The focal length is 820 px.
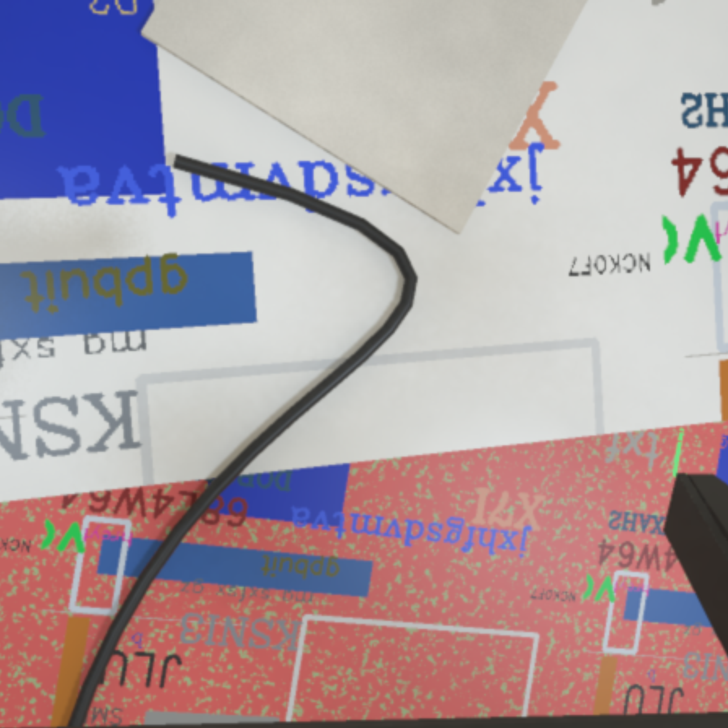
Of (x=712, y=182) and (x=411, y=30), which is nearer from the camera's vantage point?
(x=411, y=30)

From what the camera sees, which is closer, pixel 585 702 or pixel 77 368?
pixel 77 368

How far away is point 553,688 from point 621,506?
0.196 feet

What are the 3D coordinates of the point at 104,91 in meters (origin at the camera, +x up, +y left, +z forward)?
(0.072, 0.068, 0.212)

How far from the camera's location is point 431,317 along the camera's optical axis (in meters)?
0.24

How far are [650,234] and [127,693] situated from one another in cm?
20.3

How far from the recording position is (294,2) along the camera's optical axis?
0.22 meters

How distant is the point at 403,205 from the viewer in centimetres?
23.4

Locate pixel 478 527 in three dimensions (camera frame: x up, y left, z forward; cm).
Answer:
(-4.9, -3.4, 24.6)

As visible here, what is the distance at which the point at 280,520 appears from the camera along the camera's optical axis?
231 mm

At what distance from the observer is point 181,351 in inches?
8.70

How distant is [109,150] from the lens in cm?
21.3

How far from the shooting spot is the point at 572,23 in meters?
0.24

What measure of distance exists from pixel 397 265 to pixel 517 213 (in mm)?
41

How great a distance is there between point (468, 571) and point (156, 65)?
0.17 meters

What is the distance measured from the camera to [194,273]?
221 millimetres
